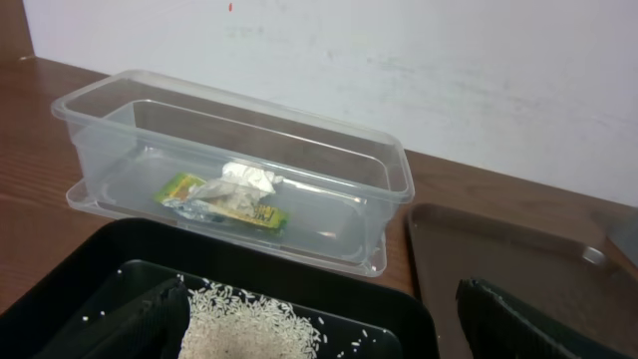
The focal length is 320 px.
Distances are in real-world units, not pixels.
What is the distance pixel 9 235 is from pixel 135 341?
298 millimetres

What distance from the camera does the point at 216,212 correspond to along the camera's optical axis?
1.020 ft

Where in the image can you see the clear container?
(240, 161)

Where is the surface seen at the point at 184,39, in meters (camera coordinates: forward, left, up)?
(0.556, 0.236, 0.243)

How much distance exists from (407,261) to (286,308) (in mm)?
155

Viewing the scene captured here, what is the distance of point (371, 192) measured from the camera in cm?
27.6

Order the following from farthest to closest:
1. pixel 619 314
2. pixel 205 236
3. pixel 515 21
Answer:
1. pixel 515 21
2. pixel 619 314
3. pixel 205 236

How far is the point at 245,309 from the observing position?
0.264 m

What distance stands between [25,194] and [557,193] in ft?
2.630

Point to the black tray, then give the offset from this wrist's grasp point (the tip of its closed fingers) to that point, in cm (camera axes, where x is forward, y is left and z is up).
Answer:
(60, 274), offset (11.8, 17.3, -3.0)

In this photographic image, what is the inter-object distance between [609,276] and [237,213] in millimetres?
486

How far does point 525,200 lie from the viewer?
55.8 cm

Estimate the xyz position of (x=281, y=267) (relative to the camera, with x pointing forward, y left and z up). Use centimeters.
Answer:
(27.0, 3.3, -7.3)

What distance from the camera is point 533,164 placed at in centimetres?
62.0

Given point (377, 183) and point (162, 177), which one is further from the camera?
point (377, 183)

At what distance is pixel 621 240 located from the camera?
1.625 ft

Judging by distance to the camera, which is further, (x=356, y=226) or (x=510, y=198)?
(x=510, y=198)

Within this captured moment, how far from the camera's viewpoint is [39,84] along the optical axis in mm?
507

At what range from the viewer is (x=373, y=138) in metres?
0.378
